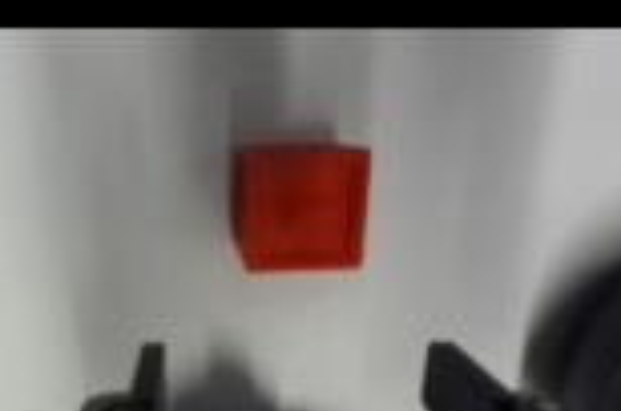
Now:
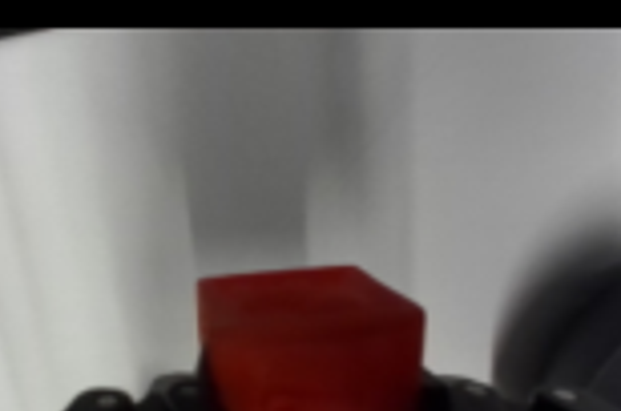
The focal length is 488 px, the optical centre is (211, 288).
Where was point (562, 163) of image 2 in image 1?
[603, 163]
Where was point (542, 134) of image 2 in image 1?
[590, 137]
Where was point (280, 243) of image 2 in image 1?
hidden
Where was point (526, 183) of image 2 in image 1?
[571, 178]
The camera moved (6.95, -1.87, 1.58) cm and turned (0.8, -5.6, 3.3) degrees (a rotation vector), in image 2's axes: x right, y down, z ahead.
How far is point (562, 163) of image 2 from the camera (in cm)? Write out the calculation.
Same point in image 1: (603, 163)
Lens distortion: small
Without the rotation = (603, 163) rotated by (-0.8, 5.6, -3.3) degrees = (678, 134)
Parallax in x = 678 − 562 = 116 px
Pixels from centre = 678 − 211 = 467 px
Depth = (focal length × move right − pixels from centre × move ahead) / parallax = (488 × 6.95 − 467 × 1.58) / 116 = (3391.6 − 737.86) / 116 = 2653.74 / 116 = 22.9 cm
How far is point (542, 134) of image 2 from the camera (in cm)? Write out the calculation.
Same point in image 1: (590, 137)
Lens distortion: small
Without the rotation = (590, 137) rotated by (-0.8, 5.6, -3.3) degrees = (661, 107)
Parallax in x = 661 − 542 = 119 px
Pixels from centre = 661 − 211 = 450 px
Depth = (focal length × move right − pixels from centre × move ahead) / parallax = (488 × 6.95 − 450 × 1.58) / 119 = (3391.6 − 711) / 119 = 2680.6 / 119 = 22.5 cm
